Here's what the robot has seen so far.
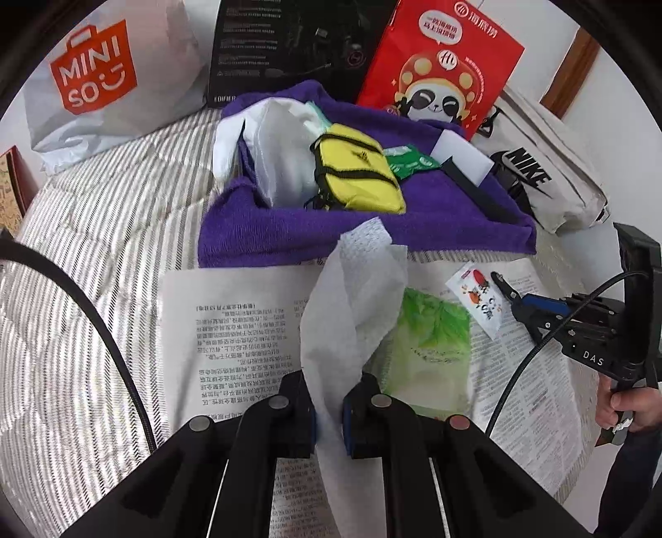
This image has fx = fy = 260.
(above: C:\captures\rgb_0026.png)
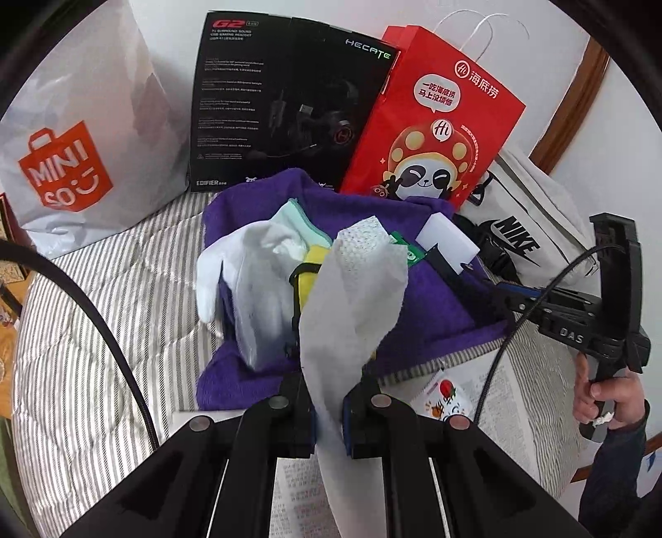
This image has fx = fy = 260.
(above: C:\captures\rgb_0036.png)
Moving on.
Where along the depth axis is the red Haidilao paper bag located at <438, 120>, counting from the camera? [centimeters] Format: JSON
{"estimate_cm": 26.2}
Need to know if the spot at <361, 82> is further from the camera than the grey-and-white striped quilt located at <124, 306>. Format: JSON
{"estimate": true}
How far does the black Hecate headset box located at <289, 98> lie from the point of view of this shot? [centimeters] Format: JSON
{"estimate_cm": 21.8}
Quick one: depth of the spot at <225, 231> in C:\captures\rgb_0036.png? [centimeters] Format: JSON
{"estimate_cm": 22.9}
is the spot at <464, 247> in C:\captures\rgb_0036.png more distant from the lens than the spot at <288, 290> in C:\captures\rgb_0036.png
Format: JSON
{"estimate": true}
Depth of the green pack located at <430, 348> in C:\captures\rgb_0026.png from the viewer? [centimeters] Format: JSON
{"estimate_cm": 12.8}
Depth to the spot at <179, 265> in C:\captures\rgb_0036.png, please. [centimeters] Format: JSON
{"estimate_cm": 22.5}
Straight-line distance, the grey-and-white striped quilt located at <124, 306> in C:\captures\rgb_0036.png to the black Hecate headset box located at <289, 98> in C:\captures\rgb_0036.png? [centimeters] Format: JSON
{"estimate_cm": 27.1}
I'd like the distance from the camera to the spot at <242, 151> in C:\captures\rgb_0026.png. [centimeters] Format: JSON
{"estimate_cm": 15.7}
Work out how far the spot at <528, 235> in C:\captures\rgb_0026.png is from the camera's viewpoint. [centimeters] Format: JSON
{"estimate_cm": 24.0}
